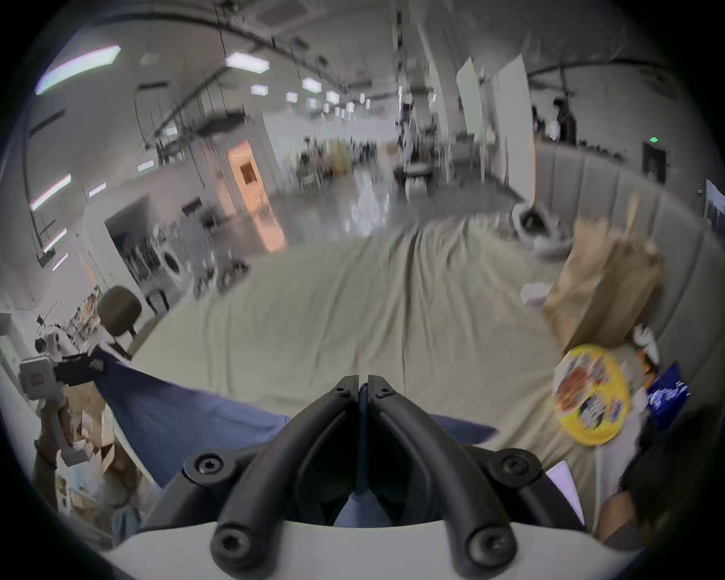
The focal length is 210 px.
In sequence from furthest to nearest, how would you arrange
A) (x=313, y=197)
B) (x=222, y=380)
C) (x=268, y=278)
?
1. (x=313, y=197)
2. (x=268, y=278)
3. (x=222, y=380)

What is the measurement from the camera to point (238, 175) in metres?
5.880

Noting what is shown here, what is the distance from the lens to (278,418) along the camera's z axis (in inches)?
14.42

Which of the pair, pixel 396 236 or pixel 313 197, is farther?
pixel 313 197

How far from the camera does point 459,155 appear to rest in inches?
158.49

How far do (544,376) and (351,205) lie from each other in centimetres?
365.2

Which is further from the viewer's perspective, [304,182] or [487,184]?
[304,182]

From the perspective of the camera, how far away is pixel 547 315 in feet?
1.219

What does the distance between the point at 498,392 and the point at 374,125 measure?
23.022 feet

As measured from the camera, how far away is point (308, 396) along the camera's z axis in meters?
0.406

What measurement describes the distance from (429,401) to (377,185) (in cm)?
474.6

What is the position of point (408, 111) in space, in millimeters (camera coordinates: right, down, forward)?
(785, -3068, 2808)

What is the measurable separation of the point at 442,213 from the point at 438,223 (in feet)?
5.481

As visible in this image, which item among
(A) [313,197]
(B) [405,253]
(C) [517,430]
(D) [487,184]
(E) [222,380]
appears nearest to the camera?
(C) [517,430]

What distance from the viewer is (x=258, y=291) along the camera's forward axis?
810mm

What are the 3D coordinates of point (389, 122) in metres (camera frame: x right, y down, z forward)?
(0.781, -4.972, 5.059)

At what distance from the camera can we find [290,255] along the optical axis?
100.4cm

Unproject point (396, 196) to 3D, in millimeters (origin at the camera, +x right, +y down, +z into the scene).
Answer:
(560, -1573, 3340)

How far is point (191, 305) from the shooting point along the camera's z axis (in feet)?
2.944

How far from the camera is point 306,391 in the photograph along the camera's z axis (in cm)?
41.7

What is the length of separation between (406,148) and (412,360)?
3.861 meters

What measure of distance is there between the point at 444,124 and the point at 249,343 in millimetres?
5929

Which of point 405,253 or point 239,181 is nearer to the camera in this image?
point 405,253
